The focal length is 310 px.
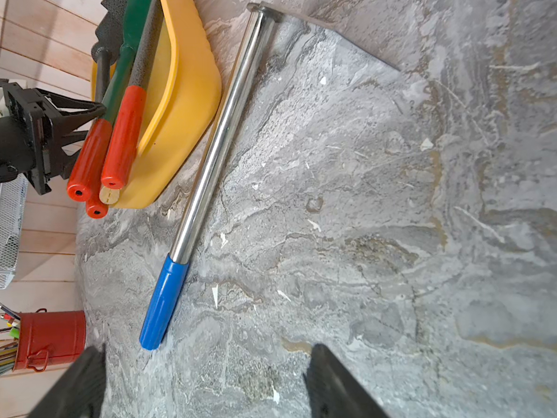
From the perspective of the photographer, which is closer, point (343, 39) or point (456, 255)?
point (456, 255)

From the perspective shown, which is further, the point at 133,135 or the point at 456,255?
the point at 133,135

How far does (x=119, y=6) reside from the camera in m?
0.440

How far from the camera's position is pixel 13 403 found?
57.8 cm

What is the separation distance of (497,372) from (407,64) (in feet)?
0.504

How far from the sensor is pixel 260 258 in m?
0.273

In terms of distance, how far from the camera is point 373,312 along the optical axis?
20.7 centimetres

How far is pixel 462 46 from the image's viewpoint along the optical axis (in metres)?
0.189

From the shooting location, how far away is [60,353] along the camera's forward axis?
1.779 ft

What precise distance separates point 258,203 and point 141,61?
0.210 m

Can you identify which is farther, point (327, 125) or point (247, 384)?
point (247, 384)

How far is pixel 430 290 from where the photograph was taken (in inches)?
7.42

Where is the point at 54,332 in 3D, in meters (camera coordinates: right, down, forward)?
(-0.429, 0.224, 0.539)

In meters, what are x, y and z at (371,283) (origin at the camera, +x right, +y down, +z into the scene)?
(0.052, 0.041, 0.209)

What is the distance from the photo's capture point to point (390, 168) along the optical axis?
0.208m

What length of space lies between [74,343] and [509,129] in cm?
69.6

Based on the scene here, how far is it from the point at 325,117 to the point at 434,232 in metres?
0.103

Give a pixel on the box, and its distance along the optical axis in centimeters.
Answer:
(189, 69), 28.6 centimeters
